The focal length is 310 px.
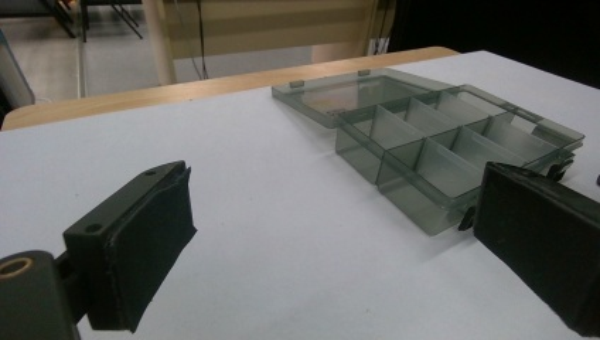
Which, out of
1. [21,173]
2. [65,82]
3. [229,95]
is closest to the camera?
[21,173]

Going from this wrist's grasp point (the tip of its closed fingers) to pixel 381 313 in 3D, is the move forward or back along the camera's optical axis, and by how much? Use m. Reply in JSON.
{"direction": "forward", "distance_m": 0.067}

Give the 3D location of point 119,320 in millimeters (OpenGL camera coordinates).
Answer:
(-37, -31, -62)

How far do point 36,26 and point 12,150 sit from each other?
3658 mm

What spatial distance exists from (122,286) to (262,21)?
159.7 cm

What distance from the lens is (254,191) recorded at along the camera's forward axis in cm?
25.6

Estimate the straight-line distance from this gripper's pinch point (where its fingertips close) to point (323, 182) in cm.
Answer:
15.8

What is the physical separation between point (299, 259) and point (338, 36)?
1.668m

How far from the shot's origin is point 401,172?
0.232 meters

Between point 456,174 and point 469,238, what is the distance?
0.166 ft

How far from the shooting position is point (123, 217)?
63 mm

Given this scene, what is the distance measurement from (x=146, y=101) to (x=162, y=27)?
3.779 feet

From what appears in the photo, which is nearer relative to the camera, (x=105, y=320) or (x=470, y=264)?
(x=105, y=320)

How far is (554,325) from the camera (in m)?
0.182

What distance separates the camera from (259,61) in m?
2.041

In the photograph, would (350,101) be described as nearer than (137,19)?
Yes

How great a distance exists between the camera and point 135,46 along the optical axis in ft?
8.520

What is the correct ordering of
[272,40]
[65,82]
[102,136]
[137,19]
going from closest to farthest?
[102,136]
[272,40]
[65,82]
[137,19]

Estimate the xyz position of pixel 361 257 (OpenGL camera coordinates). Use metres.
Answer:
(0.042, -0.060, -0.211)

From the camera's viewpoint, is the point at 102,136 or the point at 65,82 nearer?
the point at 102,136

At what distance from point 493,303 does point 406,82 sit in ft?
1.073

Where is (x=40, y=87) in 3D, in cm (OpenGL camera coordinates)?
(-164.9, 52.7, -193.3)

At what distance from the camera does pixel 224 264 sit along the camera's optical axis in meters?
0.201

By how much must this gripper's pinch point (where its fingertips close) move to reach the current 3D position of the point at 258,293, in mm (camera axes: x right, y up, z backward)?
(-35, -68, -73)

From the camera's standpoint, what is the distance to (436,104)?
1.146 ft

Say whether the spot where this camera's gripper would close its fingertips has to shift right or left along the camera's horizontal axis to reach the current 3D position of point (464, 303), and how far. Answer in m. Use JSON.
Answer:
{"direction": "right", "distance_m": 0.092}

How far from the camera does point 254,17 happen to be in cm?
144.6
